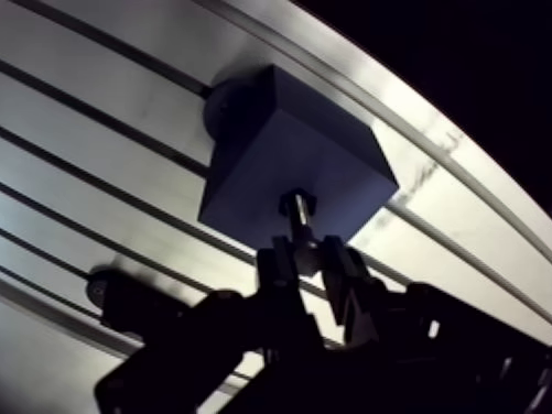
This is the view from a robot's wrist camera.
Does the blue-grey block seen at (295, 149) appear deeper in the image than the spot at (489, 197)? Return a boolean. False
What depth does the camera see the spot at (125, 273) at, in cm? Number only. 33.6
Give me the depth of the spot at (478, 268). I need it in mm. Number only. 342
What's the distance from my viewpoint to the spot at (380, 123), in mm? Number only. 260
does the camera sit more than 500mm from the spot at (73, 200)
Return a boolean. False
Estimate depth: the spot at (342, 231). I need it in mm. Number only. 212
